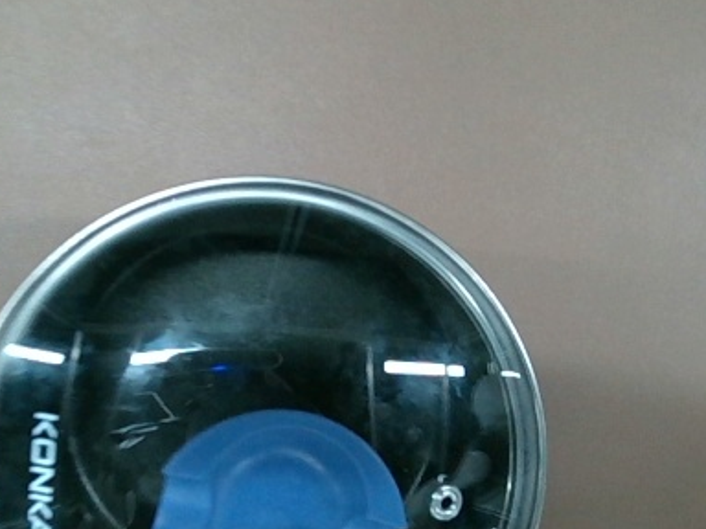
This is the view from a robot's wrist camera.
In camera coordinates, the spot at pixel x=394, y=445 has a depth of 7.8in.
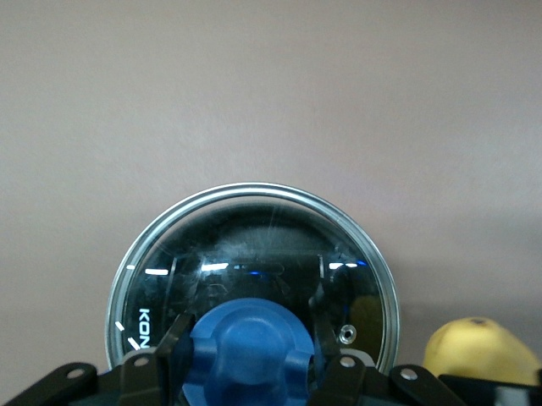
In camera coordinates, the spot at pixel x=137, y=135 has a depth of 11.1in.
